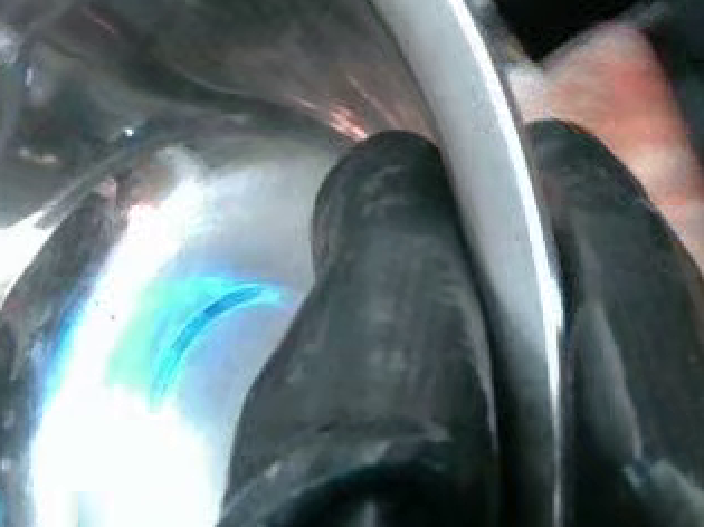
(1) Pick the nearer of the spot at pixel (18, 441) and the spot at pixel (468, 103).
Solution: spot at pixel (468, 103)
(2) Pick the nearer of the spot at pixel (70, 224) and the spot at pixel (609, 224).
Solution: spot at pixel (609, 224)
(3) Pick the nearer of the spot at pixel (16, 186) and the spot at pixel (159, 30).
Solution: spot at pixel (159, 30)
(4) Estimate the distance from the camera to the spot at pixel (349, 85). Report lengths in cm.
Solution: 11.5
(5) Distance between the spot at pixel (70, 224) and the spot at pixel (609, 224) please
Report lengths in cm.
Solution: 11.0
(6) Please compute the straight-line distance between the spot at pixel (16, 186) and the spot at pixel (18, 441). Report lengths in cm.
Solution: 4.3
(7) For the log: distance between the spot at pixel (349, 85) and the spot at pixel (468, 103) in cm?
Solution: 5.0
